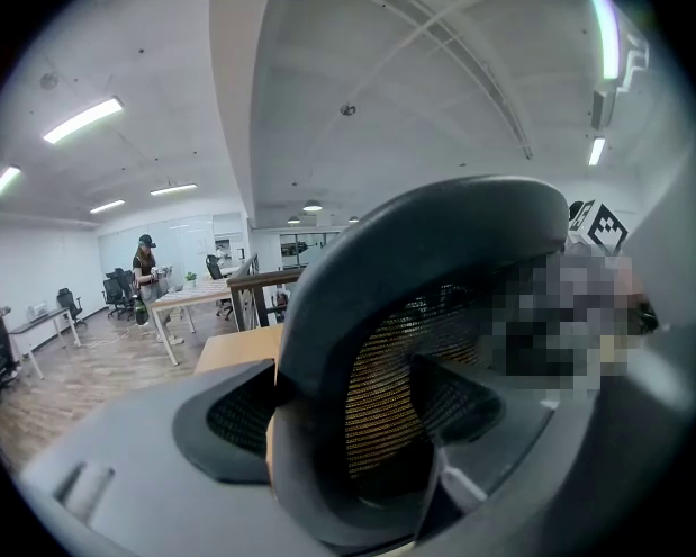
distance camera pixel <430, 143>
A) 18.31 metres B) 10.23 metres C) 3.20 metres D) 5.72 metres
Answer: C
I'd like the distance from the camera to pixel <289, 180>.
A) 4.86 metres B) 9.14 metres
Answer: A
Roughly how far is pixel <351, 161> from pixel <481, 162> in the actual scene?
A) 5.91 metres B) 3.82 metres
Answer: B
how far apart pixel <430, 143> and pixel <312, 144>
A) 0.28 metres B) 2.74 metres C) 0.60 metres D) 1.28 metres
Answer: B
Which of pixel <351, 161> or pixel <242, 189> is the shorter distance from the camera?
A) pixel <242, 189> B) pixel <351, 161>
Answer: A
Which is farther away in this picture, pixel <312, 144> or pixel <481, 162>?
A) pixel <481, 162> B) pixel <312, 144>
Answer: A
